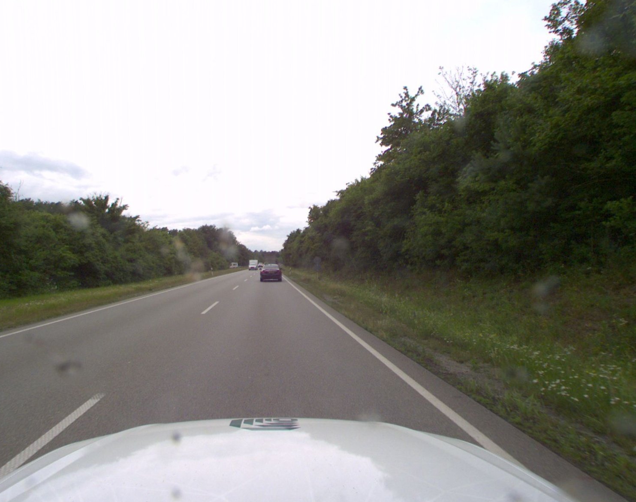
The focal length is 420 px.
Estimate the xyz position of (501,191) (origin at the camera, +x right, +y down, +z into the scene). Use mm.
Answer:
(6158, -2008, 15498)

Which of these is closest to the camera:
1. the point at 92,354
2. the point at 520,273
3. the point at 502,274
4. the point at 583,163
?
the point at 92,354

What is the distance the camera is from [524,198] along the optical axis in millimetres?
12222

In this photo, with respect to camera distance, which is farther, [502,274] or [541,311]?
[502,274]

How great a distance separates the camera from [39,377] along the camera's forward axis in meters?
5.19

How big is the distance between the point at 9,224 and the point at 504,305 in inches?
1091

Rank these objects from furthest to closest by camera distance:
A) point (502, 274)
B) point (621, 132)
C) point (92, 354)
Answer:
1. point (502, 274)
2. point (621, 132)
3. point (92, 354)

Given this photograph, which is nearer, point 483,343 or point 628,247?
point 483,343

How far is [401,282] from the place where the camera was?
22.1m

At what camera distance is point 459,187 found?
15677 mm

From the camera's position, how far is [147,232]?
214 ft

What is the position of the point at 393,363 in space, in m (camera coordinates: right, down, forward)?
(1.05, 1.65, 6.34)

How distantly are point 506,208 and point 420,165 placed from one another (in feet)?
20.2

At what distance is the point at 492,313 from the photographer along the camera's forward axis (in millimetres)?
11696

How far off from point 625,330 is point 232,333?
23.4 feet

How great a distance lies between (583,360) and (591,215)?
21.8 feet

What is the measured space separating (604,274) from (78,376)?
11228 mm

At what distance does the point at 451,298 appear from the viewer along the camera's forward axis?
14.9m

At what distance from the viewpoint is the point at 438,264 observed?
1952 cm

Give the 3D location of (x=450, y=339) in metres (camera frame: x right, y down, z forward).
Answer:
(2.38, 1.64, 8.15)

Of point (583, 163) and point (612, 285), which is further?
point (583, 163)

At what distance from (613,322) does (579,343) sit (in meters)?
0.90

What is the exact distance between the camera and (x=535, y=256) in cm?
1278
